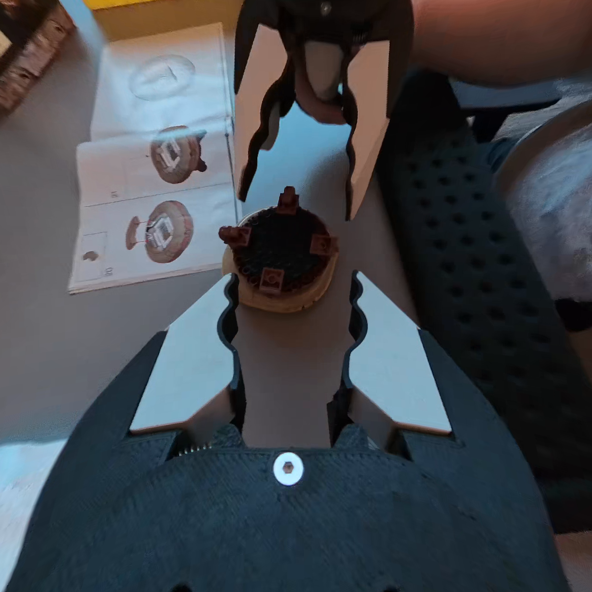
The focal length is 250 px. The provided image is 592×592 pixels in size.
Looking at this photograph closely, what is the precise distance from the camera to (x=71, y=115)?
0.321m

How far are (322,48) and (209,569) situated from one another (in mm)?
250

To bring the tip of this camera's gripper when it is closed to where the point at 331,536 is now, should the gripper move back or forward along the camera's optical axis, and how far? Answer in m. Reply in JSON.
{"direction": "back", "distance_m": 0.111}

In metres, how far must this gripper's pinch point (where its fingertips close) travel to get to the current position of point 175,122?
0.290

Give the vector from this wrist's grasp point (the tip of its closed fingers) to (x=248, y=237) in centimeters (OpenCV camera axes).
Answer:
(-3.7, -3.2, 4.2)

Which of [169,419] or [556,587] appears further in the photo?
[169,419]

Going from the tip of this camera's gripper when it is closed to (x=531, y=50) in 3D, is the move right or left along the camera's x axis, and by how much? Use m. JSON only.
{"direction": "right", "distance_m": 0.219}

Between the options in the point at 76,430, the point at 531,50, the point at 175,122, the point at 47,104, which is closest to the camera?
the point at 76,430

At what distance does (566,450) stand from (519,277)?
0.121 meters

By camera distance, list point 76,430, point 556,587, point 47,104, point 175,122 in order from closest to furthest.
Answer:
point 556,587 → point 76,430 → point 175,122 → point 47,104

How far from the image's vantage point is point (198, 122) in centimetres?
30.3

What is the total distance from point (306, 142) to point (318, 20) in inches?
5.24

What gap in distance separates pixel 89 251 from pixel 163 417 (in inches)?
10.77

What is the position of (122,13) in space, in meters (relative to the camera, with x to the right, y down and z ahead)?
(-0.269, -0.438, 0.385)

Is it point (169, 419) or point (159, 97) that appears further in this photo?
point (159, 97)

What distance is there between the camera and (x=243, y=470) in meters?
0.050

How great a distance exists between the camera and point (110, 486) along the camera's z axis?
2.02 inches

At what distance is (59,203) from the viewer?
0.278 metres

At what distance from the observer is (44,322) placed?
23.5 cm

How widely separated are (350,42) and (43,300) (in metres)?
0.335

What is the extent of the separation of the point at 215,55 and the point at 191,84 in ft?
0.194

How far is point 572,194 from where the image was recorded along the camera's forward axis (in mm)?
224

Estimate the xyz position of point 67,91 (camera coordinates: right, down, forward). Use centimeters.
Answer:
(-30.9, -27.7, 33.6)

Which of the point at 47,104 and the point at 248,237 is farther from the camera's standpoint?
the point at 47,104

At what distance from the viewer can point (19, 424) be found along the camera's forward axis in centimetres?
20.7

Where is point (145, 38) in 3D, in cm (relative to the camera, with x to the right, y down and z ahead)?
(-21.8, -37.4, 36.1)

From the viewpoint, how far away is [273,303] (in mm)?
201
